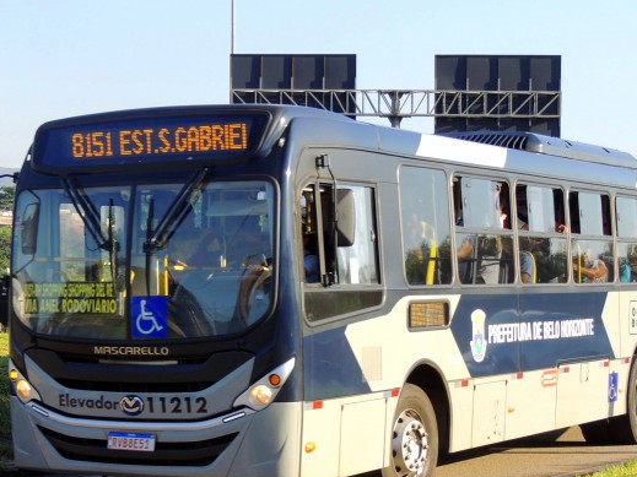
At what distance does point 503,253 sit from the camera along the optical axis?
13.8 m

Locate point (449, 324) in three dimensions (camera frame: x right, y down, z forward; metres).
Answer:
(1.16, 0.76, 12.54)

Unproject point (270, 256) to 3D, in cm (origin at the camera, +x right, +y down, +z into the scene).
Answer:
(-34, 13, 1023)

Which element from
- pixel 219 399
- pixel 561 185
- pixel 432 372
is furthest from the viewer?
pixel 561 185

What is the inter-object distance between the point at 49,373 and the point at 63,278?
28.4 inches

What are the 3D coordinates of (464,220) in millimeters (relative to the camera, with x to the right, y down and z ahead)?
(1346, -170, 13090)

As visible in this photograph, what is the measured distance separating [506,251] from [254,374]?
4.46 meters

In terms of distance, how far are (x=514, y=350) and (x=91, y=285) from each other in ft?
15.8

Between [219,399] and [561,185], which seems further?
[561,185]

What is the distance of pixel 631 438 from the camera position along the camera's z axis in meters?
16.8

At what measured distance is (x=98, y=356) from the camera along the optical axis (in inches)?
415

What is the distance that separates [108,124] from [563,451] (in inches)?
294

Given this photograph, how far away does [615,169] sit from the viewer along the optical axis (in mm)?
16981

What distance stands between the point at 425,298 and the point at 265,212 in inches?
91.7

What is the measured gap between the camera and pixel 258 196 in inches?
408

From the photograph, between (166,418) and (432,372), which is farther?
(432,372)

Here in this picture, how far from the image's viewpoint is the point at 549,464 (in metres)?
14.8

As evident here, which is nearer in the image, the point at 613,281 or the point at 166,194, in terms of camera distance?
the point at 166,194

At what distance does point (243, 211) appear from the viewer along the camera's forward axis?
10389 millimetres

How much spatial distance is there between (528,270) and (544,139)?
80.3 inches

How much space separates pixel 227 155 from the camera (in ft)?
34.5

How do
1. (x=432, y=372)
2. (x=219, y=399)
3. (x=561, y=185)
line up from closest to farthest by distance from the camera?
(x=219, y=399) → (x=432, y=372) → (x=561, y=185)

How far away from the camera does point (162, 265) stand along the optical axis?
410 inches
